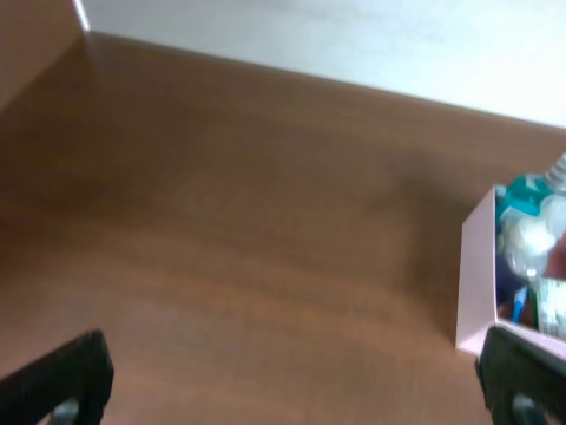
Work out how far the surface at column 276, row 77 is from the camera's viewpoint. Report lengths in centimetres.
Somewhere near 74.1cm.
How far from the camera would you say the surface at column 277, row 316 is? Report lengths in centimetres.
Approximately 45.1cm.
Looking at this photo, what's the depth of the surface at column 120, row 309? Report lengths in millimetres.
The depth is 445mm.
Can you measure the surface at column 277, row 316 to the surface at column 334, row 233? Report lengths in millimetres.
About 144mm.
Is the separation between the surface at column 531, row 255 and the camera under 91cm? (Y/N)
Y
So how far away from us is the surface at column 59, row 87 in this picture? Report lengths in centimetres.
It's 67.8cm away.
